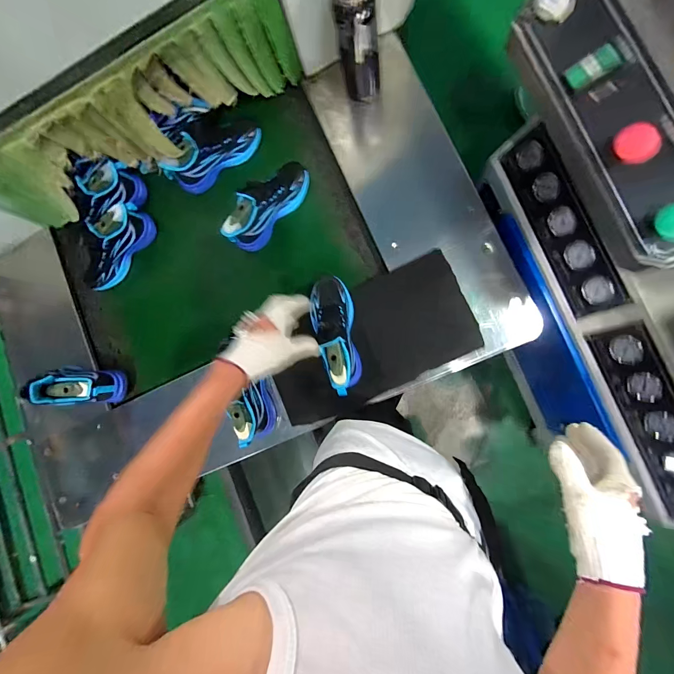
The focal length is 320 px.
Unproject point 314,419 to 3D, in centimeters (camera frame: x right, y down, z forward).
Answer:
(-5.0, 18.7, 73.1)

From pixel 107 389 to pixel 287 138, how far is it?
2.408ft

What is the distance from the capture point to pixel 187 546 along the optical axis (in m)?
1.314

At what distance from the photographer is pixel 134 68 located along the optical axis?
620 millimetres

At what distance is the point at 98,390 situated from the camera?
2.429 ft

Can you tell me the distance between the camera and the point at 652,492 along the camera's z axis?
0.681m

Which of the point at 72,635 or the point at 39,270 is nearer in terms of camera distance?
the point at 72,635

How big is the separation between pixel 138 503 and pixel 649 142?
0.707 metres

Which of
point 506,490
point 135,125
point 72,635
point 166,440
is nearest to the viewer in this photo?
point 72,635

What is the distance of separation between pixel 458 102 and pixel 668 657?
253.9 centimetres

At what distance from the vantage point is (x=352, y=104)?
79.4cm

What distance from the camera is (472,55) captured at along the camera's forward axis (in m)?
1.358

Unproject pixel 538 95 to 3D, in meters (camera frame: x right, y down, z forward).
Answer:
(0.307, -0.368, 0.490)

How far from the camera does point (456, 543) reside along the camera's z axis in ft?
1.181

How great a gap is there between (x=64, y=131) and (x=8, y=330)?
65.5cm

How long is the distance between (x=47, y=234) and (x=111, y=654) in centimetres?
111.9

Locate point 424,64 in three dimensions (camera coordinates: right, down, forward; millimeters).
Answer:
(412, -1288, 1520)

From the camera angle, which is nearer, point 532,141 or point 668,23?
point 668,23

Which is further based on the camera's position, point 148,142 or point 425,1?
point 425,1

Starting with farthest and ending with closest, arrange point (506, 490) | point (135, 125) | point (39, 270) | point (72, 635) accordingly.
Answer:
point (506, 490) > point (39, 270) > point (135, 125) > point (72, 635)

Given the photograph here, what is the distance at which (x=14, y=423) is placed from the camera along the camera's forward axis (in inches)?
40.62

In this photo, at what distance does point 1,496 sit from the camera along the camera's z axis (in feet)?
3.154

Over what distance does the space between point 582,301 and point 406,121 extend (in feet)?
1.868
